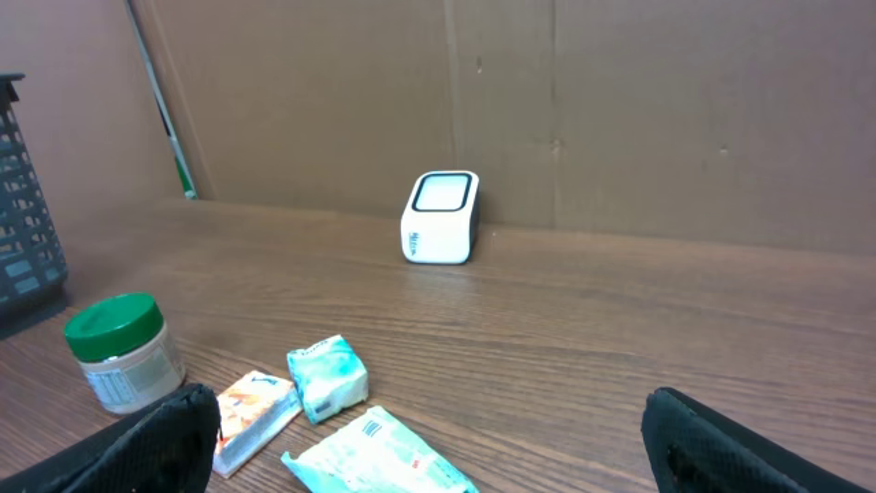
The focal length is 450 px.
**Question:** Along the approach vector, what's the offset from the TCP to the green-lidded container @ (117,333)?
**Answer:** Estimated 212 mm.

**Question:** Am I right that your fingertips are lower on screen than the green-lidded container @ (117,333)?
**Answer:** Yes.

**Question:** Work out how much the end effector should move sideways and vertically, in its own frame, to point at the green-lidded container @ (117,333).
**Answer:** It's 251 mm left and 136 mm down.

